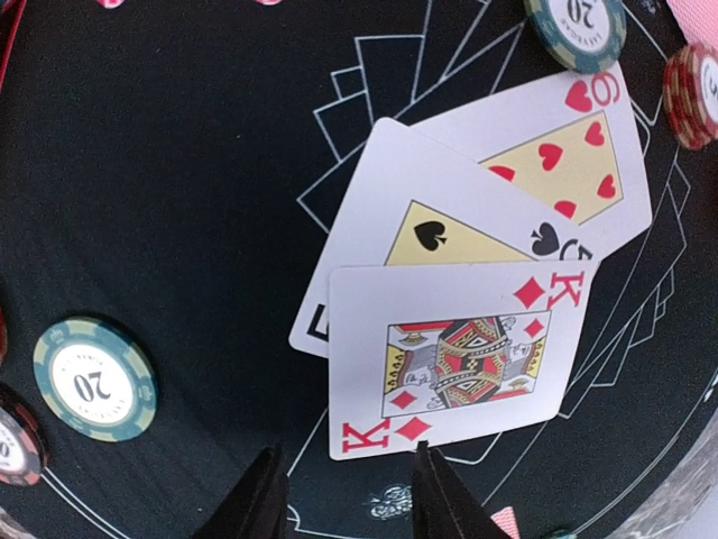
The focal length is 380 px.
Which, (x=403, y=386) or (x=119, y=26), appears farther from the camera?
(x=403, y=386)

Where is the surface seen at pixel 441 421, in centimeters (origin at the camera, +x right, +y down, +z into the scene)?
(3.0, 4.9, 11.6)

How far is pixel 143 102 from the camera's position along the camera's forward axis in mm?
75

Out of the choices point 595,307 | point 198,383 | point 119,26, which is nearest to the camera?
point 119,26

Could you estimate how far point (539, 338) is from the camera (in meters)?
0.12

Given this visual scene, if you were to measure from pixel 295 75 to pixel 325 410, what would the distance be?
89 millimetres

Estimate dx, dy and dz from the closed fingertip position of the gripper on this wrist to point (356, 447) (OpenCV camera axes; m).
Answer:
(0.002, 0.004, 0.019)

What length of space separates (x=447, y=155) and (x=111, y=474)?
0.469 feet

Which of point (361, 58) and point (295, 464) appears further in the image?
point (295, 464)

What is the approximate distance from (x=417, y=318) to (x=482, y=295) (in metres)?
0.02

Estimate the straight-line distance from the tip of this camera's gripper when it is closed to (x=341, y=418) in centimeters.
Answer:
1.7

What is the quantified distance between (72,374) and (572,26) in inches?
6.83

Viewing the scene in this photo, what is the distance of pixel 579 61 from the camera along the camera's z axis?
8.6cm

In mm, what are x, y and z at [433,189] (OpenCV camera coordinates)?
(22, -21, 95)

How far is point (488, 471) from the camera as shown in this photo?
0.13 meters

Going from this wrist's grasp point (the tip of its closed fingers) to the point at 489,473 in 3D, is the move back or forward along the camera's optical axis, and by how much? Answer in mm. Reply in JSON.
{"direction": "forward", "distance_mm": 36}

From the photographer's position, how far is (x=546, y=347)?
0.12 metres

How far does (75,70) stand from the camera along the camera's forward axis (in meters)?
0.07

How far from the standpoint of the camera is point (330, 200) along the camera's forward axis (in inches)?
3.57

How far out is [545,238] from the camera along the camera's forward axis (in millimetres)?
105

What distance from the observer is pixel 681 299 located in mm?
131

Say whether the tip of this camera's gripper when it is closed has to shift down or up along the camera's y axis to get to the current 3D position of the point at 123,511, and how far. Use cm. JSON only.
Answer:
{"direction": "down", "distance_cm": 3.6}

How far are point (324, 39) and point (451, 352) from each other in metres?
0.09

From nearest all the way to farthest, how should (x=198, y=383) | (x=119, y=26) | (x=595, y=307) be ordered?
(x=119, y=26), (x=198, y=383), (x=595, y=307)

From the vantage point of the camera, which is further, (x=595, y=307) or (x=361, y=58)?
(x=595, y=307)

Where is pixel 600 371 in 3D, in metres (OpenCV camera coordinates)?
(0.101, 0.040, 0.128)

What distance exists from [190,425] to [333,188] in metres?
0.08
